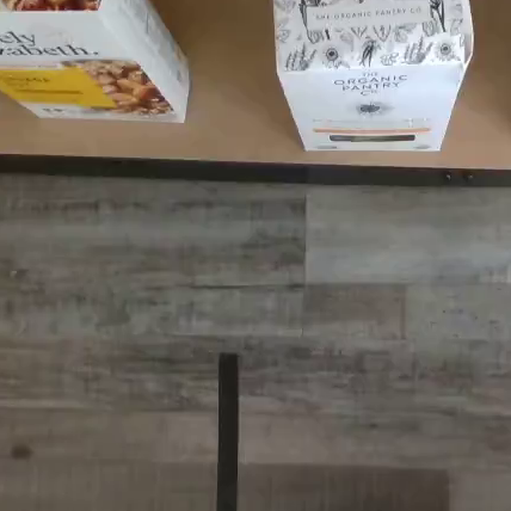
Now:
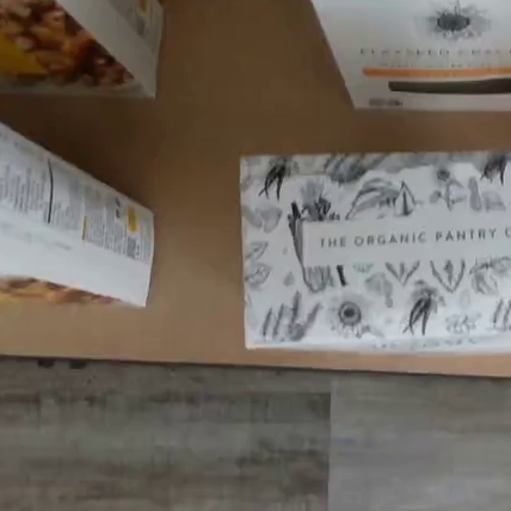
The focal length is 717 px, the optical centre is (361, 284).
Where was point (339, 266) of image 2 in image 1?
[326, 29]
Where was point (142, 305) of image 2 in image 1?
[182, 122]
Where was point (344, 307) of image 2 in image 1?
[329, 51]
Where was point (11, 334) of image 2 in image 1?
[91, 142]
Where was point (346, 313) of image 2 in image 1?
[330, 54]
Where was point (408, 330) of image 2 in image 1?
[362, 63]
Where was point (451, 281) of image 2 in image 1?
[383, 36]
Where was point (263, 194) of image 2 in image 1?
out of view
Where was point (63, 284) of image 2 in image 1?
[150, 78]
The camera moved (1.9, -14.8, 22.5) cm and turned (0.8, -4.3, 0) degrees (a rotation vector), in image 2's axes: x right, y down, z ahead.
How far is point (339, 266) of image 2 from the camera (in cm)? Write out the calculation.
Match in image 1: (326, 29)
Lens distortion: small
With the camera's turn undone = (326, 29) rotated by (-0.8, 4.3, 0) degrees = (380, 40)
Parallax in y = 40 - 266 = -226 px
Pixels from centre = 40 - 284 = -244 px
Depth = (focal length * move down - pixels from centre * move ahead) / parallax = (717 * (-14.8) - (-244) * 22.5) / (-226) = (-10611.6 - (-5490)) / (-226) = -5121.6 / (-226) = 22.7 cm
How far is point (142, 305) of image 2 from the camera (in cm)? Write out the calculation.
Match in image 1: (182, 122)
Lens distortion: small
With the camera's turn undone = (182, 122) rotated by (-0.8, 4.3, 0) degrees = (239, 135)
Parallax in y = 135 - 305 = -170 px
Pixels from centre = 135 - 284 = -149 px
Depth = (focal length * move down - pixels from centre * move ahead) / parallax = (717 * (-14.8) - (-149) * 22.5) / (-170) = (-10611.6 - (-3352.5)) / (-170) = -7259.1 / (-170) = 42.7 cm
